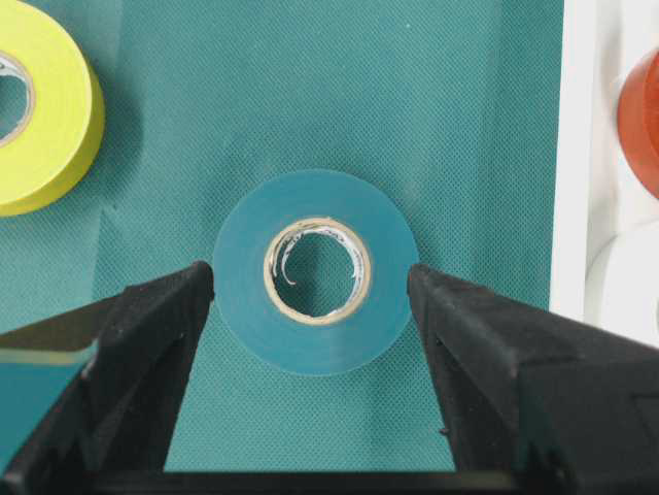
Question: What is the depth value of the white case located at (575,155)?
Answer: 21.5 cm.

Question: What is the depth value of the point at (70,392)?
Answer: 8.2 cm.

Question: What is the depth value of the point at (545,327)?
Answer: 10.4 cm.

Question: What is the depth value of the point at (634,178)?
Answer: 25.9 cm.

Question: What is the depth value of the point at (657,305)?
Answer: 23.5 cm.

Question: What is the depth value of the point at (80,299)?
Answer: 23.7 cm.

